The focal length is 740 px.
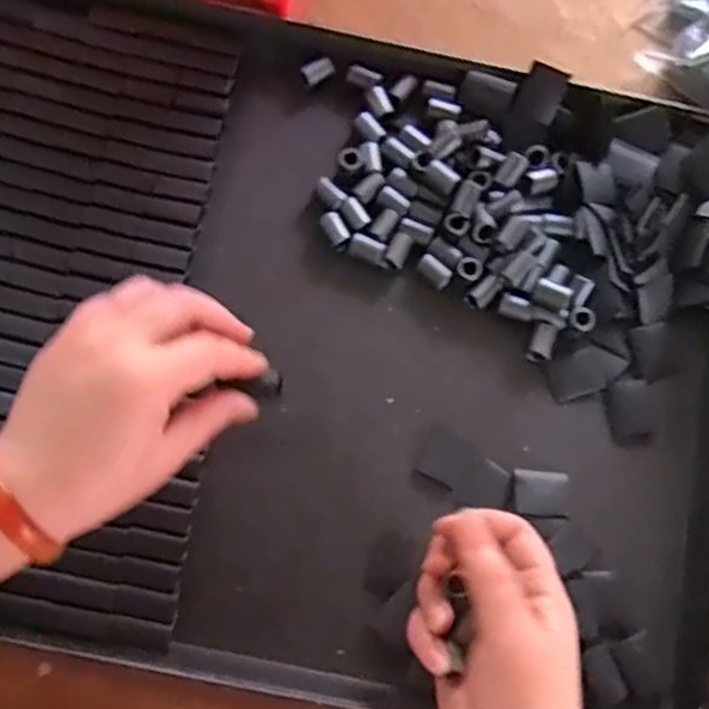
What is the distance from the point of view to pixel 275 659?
385mm

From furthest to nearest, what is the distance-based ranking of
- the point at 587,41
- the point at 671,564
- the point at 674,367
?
the point at 587,41 → the point at 674,367 → the point at 671,564

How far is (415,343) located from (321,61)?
19.1 cm

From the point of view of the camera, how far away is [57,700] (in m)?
0.381

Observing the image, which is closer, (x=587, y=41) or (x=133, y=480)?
(x=133, y=480)

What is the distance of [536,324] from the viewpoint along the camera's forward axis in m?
0.457

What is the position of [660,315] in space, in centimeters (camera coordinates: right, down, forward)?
(18.3, -2.0, 46.9)

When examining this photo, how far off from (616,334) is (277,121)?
0.245m

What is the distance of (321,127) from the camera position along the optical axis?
0.482 m

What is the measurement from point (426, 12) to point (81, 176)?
259 millimetres

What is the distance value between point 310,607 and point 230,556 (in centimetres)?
5.3

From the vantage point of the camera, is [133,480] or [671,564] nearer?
[133,480]

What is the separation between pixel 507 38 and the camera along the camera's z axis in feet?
1.777

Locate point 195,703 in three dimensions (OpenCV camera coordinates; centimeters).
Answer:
(-8.7, 19.1, 37.8)

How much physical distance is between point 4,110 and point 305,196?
18.3 centimetres

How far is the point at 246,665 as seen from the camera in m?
0.379

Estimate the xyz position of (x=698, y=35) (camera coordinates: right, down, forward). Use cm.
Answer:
(21.4, -19.6, 51.2)

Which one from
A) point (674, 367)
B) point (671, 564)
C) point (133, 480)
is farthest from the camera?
point (674, 367)

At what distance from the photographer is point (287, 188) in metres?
0.466

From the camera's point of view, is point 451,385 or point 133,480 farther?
point 451,385

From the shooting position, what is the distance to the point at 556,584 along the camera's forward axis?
1.114ft

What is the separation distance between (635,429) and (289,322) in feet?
0.706

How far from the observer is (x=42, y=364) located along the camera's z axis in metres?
0.321
